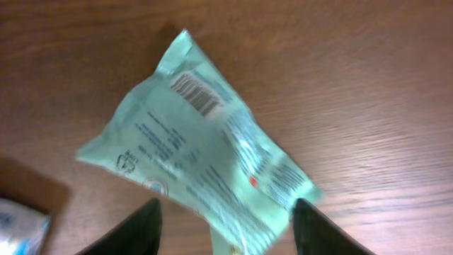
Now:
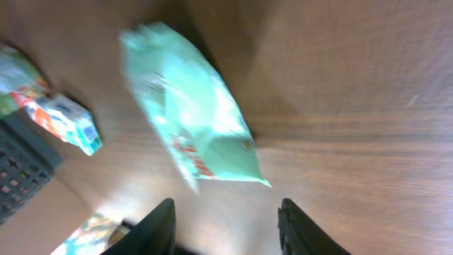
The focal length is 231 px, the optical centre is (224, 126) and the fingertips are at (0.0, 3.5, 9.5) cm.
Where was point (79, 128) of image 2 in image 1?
[23, 251]
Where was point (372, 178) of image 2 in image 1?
out of view
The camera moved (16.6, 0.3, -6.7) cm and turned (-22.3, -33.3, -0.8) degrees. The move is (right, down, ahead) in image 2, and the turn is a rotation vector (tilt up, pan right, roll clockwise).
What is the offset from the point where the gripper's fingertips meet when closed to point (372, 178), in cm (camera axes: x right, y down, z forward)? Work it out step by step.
In image 1: out of view, so can't triangulate
Estimated depth ≈ 12.9 cm
Right of the camera = (x − centre x) × depth ÷ focal length = (372 − 224) × 12.9 ÷ 231 = 8.3 cm
Down from the camera = (y − centre y) × depth ÷ focal length = (178 − 126) × 12.9 ÷ 231 = 2.9 cm
From the fingertips = (right, down, depth) − fingertips = (8.3, 2.9, 12.9) − (0.0, 3.5, 9.5) = (8.3, -0.6, 3.4) cm
Would the fingertips close on that exact spot? no
